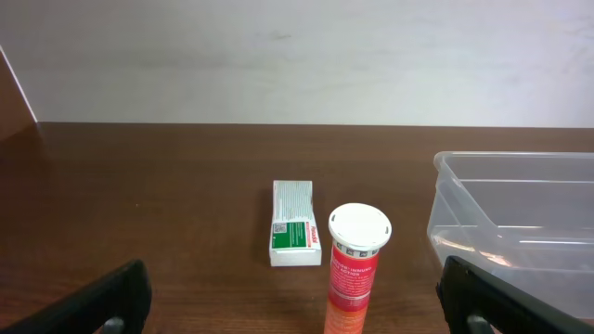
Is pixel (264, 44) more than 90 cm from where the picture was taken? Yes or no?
No.
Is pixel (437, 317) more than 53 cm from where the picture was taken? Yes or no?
No.
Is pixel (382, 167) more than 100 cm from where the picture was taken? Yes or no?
No.
